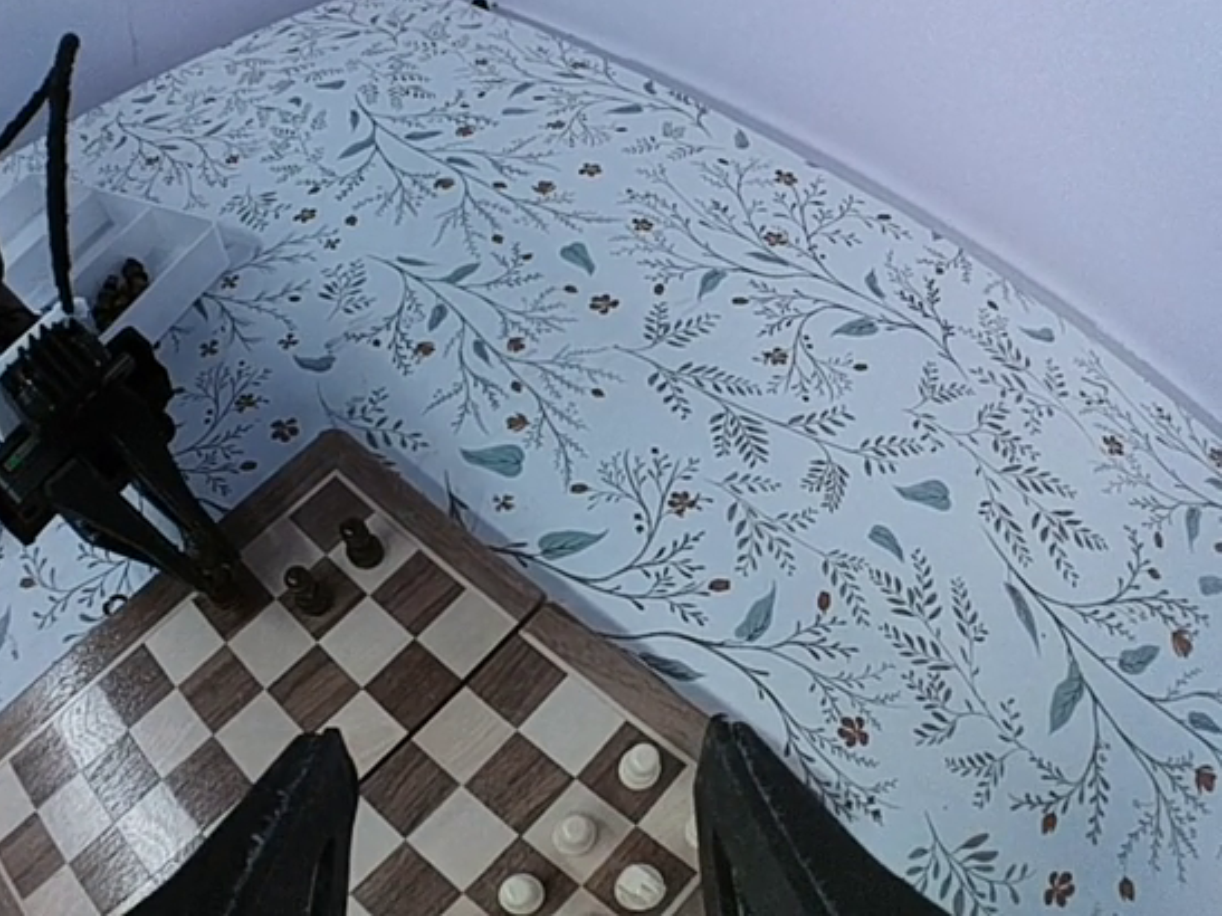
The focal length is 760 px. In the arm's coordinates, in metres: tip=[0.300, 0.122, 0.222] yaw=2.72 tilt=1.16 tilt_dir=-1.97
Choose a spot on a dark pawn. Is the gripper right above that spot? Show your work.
Dark pawn: pixel (311, 593)
Where the gripper would land: (551, 863)
Gap right in the image ≈ -0.097 m
Gap up in the image ≈ 0.110 m
Image right, in the arm's axes = (cos(yaw), sin(yaw)) = (cos(2.72), sin(2.72)) = (-0.912, 0.409)
Image up, in the arm's axes = (-sin(yaw), cos(yaw)) = (-0.409, -0.912)
Move = gap right * image right + gap up * image up = -0.097 * (-0.912, 0.409) + 0.110 * (-0.409, -0.912) = (0.043, -0.140) m
New position = tip + move = (0.300, 0.122) + (0.043, -0.140) = (0.343, -0.018) m
Length of the move = sqrt(0.043^2 + (-0.140)^2) = 0.146 m
Lined up (within 0.02 m)? 0.146 >= 0.02, so no
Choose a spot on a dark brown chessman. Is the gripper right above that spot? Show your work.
Dark brown chessman: pixel (360, 546)
Where the gripper would land: (551, 863)
Gap right in the image ≈ -0.075 m
Gap up in the image ≈ 0.132 m
Image right, in the arm's axes = (cos(yaw), sin(yaw)) = (cos(2.72), sin(2.72)) = (-0.912, 0.409)
Image up, in the arm's axes = (-sin(yaw), cos(yaw)) = (-0.409, -0.912)
Move = gap right * image right + gap up * image up = -0.075 * (-0.912, 0.409) + 0.132 * (-0.409, -0.912) = (0.014, -0.151) m
New position = tip + move = (0.300, 0.122) + (0.014, -0.151) = (0.314, -0.029) m
Length of the move = sqrt(0.014^2 + (-0.151)^2) = 0.152 m
Lined up (within 0.02 m)? 0.152 >= 0.02, so no
